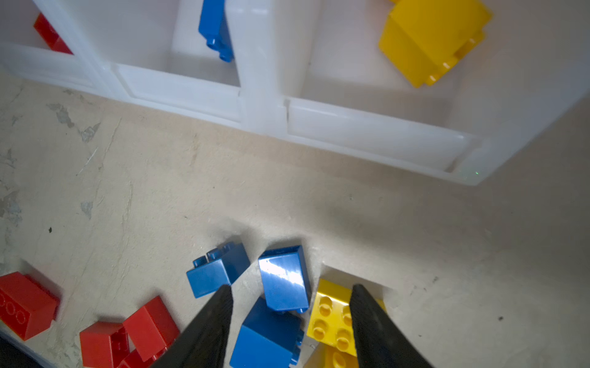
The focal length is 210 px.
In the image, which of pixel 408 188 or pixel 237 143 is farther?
pixel 237 143

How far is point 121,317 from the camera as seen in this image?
208 millimetres

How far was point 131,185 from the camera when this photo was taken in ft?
0.65

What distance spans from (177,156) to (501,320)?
0.874ft

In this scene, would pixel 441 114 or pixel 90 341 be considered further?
pixel 90 341

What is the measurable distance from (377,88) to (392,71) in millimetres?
14

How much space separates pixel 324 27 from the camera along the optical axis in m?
0.15

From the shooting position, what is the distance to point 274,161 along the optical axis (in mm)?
166

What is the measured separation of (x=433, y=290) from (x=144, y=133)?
264 millimetres

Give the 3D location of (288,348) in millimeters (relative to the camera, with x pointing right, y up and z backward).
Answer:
(-2, -106, -140)

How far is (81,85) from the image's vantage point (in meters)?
0.16

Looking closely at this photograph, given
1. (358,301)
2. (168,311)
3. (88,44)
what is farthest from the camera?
(168,311)

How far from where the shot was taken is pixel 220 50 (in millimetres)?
149

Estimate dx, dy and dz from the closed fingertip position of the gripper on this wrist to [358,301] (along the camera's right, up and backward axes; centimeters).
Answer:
(2.9, 0.4, 0.9)

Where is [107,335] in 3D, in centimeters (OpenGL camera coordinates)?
(-17.1, -13.5, -19.2)

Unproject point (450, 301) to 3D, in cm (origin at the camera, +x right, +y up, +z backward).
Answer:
(10.8, -7.7, -14.2)

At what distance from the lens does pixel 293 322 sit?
162mm

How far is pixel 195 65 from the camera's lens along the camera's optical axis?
0.17 metres

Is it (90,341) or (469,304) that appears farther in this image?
(90,341)

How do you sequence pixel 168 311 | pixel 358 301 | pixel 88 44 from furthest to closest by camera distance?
pixel 168 311, pixel 88 44, pixel 358 301

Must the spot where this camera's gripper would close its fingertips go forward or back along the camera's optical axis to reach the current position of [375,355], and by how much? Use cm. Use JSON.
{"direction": "back", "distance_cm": 2.2}

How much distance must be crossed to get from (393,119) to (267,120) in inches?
2.68

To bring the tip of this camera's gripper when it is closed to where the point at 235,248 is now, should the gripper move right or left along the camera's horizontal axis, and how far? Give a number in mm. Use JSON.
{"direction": "left", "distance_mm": 43}

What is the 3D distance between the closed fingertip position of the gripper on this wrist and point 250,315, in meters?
0.08

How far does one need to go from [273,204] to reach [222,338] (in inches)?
3.74

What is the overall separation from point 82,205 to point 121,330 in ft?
0.40

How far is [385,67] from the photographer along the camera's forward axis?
0.14m
